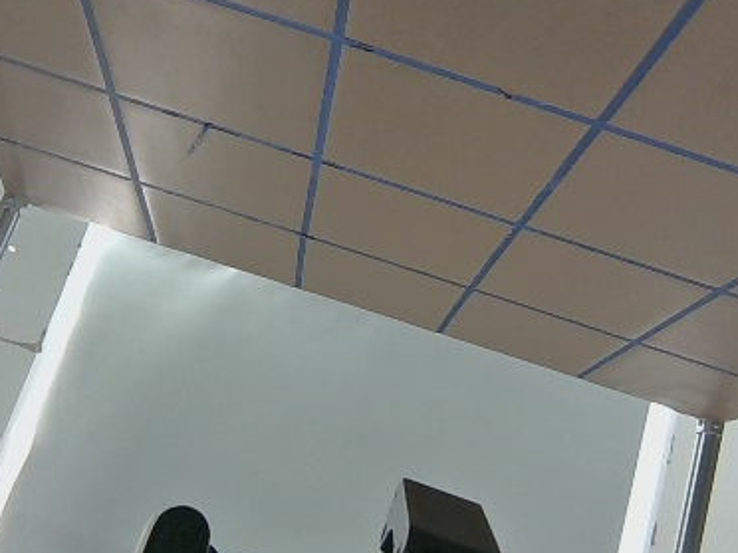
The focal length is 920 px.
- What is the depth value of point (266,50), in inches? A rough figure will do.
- 34 in
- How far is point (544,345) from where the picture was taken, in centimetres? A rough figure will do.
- 140 cm
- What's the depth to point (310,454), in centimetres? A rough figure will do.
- 236 cm
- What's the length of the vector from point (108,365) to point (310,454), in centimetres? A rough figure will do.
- 59 cm
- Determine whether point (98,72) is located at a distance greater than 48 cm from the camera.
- Yes
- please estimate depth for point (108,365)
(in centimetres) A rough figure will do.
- 244 cm
